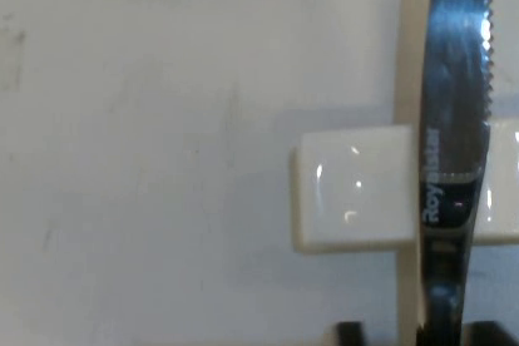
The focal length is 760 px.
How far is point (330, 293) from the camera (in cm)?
21.4
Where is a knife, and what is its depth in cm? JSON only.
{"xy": [453, 146], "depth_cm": 19.2}
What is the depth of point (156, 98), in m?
0.224
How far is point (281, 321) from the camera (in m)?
0.216
